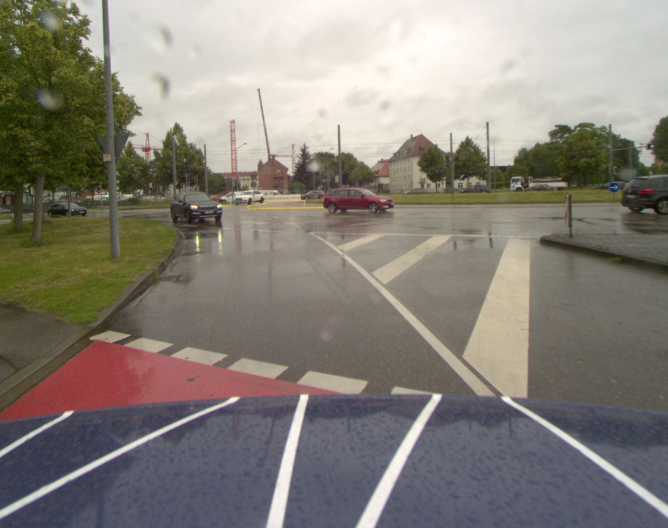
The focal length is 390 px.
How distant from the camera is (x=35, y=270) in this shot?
29.5 ft

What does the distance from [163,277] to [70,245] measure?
25.2ft

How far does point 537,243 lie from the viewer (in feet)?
36.1

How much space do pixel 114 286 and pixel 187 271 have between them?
1.84m

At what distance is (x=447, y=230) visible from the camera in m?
14.2

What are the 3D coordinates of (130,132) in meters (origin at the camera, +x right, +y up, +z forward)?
(-12.38, 7.87, 21.89)

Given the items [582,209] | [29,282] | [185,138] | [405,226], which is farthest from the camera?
[185,138]

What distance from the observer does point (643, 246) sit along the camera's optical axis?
9.26m

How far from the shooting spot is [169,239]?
13.3 metres

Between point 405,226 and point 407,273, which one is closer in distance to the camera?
point 407,273

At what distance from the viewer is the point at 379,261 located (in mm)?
9186

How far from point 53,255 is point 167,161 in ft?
206

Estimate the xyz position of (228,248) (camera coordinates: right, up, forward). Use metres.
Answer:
(-3.24, 0.48, 11.78)

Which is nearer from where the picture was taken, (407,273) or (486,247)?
(407,273)

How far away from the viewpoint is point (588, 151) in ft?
236

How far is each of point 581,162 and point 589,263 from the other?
252ft

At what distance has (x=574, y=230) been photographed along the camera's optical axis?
10040mm

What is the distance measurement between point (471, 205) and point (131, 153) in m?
67.1

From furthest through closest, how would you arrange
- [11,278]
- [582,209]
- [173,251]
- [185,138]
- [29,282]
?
[185,138], [582,209], [173,251], [11,278], [29,282]

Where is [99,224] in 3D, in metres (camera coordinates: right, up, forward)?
(-14.48, 2.39, 23.02)

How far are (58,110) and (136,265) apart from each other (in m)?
7.26

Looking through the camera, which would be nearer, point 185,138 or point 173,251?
point 173,251

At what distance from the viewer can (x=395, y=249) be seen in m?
10.6
